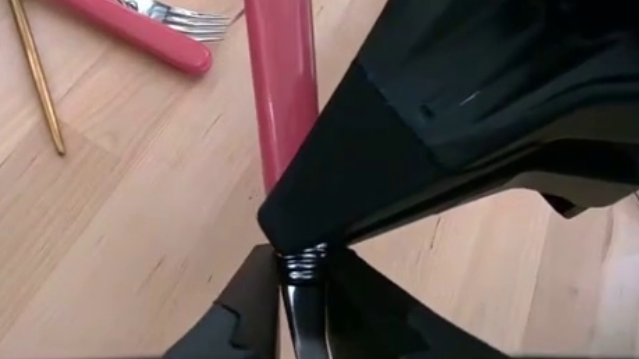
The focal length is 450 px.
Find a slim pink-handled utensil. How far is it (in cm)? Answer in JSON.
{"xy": [290, 103], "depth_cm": 10.2}
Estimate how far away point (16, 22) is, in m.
0.221
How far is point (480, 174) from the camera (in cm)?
8.6
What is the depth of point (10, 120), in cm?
20.5
